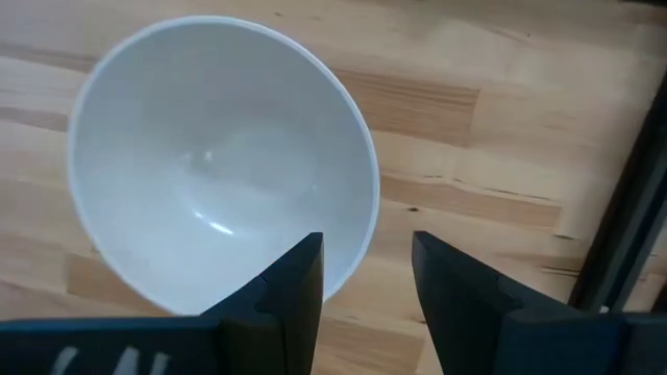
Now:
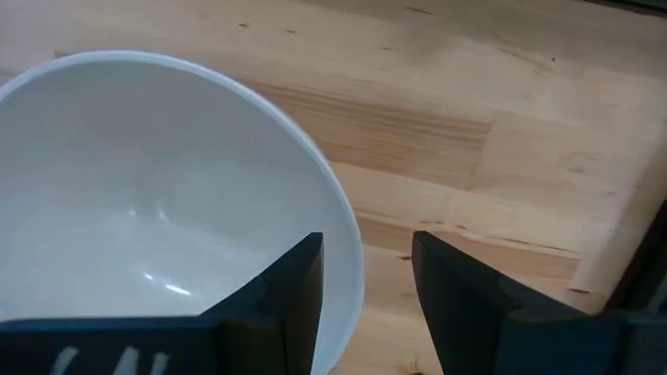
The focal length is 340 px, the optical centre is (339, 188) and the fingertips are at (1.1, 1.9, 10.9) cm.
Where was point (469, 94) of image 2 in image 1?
[461, 66]
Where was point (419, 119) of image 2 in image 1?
[420, 87]
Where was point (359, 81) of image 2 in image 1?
[370, 57]
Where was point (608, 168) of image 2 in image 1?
[583, 125]
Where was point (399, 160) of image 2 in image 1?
[405, 123]
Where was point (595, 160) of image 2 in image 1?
[572, 119]
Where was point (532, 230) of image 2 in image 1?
[519, 182]
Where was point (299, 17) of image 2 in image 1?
[322, 8]
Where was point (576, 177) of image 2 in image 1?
[556, 134]
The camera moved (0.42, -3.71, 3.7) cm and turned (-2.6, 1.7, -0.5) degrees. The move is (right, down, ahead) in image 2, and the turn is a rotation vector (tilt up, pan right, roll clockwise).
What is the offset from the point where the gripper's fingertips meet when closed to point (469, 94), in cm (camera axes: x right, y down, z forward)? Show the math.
Match in image 1: (461, 66)
Lens distortion: small
Without the rotation = (461, 66) rotated by (2.6, -1.7, 0.5) degrees = (453, 51)
Disparity in y = 51 − 94 = -43 px
Pixels from centre = 51 − 188 = -137 px
Depth = (focal length × move down − pixels from centre × move ahead) ÷ disparity = (340 × (-3.71) − (-137) × 3.7) ÷ (-43) = (-1261.4 − (-506.9)) ÷ (-43) = -754.5 ÷ (-43) = 17.5 cm
Right of the camera = (x − centre x) × depth ÷ focal length = (469 − 339) × 17.5 ÷ 340 = 6.7 cm
Down from the camera = (y − centre y) × depth ÷ focal length = (94 − 188) × 17.5 ÷ 340 = -4.8 cm
Offset = (right, down, depth) − fingertips = (6.7, -4.8, 17.5) − (1.1, 1.9, 10.9) = (5.6, -6.7, 6.6) cm
Between the fingers? no
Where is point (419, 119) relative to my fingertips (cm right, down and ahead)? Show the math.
Match in image 1: (420, 87)
Lens distortion: small
Without the rotation = (420, 87) rotated by (2.6, -1.7, 0.5) degrees = (411, 71)
Disparity in y = 71 − 119 = -48 px
Pixels from centre = 71 − 188 = -117 px
Depth = (focal length × move down − pixels from centre × move ahead) ÷ disparity = (340 × (-3.71) − (-117) × 3.7) ÷ (-48) = (-1261.4 − (-432.9)) ÷ (-48) = -828.5 ÷ (-48) = 17.3 cm
Right of the camera = (x − centre x) × depth ÷ focal length = (419 − 339) × 17.3 ÷ 340 = 4.1 cm
Down from the camera = (y − centre y) × depth ÷ focal length = (119 − 188) × 17.3 ÷ 340 = -3.5 cm
Offset = (right, down, depth) − fingertips = (4.1, -3.5, 17.3) − (1.1, 1.9, 10.9) = (3.0, -5.4, 6.4) cm
Between the fingers? no
